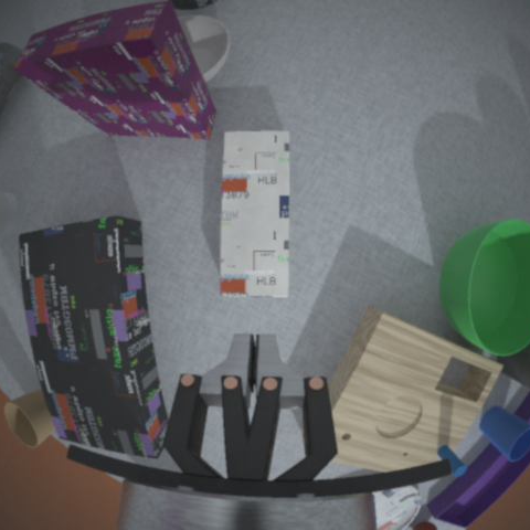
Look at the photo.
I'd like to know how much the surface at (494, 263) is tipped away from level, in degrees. 0
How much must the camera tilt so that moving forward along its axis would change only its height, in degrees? 3
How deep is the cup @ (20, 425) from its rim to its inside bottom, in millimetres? 50
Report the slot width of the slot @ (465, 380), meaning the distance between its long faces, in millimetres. 33
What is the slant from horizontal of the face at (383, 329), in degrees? 0
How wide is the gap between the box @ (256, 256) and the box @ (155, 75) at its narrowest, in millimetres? 19
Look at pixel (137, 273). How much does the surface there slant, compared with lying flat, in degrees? 90
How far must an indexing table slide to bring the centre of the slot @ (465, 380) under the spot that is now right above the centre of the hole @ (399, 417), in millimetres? 72
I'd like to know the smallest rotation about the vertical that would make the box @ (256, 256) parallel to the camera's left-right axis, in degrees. 90
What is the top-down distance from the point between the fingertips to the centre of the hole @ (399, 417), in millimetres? 157
